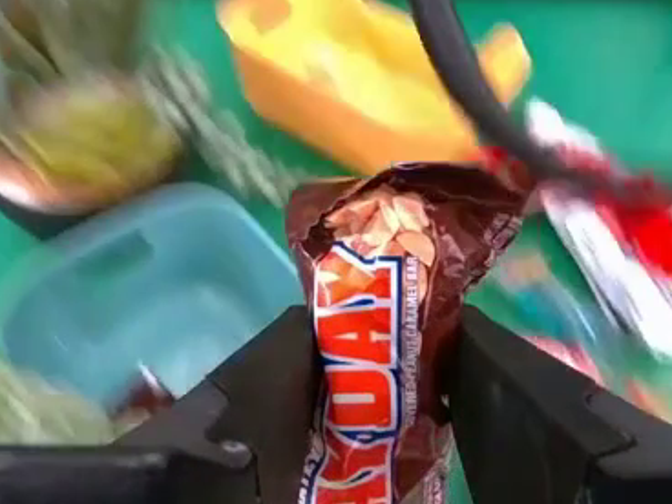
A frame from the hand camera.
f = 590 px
1. Range to the dark brown PayDay bar located at (x=380, y=355)? In millimeters, please.
Roughly 89 mm from the viewpoint.
2. distance camera pixel (x=121, y=409)
In millimeters, please.
The camera is 230 mm from pixel (x=121, y=409).
3. Camera-to-pixel (x=400, y=178) range? In millimeters, please.
Its depth is about 95 mm.
